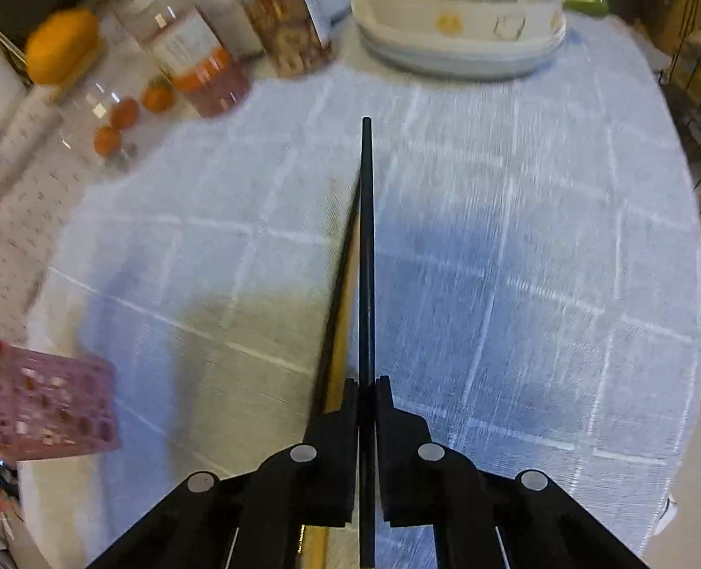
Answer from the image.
Q1. Checking: how far is point 190,348 from my camera right now?
A1. 7.3 inches.

Q2. More than 9 inches between the camera and point 322,399? (yes/no)
A2. No.

Q3. Let me know the depth of point 183,149.
A3. 9.9 inches.

Q4. Which has the larger distance to the camera, point 455,206 or point 307,53?
A4. Point 307,53.

Q5. How far does the camera sit from point 133,212?
A5. 9.7 inches.

Q6. is the camera less than 9 inches away from point 596,502
(yes/no)
A6. Yes.

Q7. For the log: distance between point 455,206 and point 307,53?
A7. 7.1 inches.

